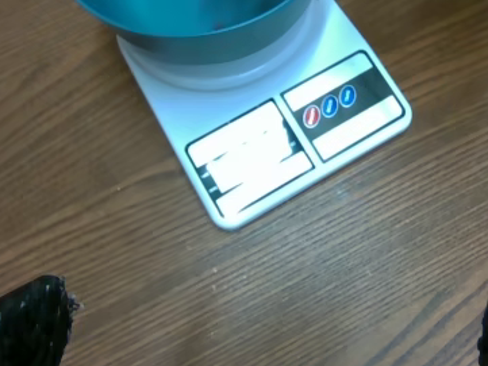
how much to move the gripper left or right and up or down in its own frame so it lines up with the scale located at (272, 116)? To line the gripper up with the scale located at (272, 116) in its own frame, it should move 0.8 centimeters to the left and 3.9 centimeters down.
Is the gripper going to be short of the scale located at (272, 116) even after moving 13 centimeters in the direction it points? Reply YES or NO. YES
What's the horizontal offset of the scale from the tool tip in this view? 0.8 centimeters to the left to line up with the scale.
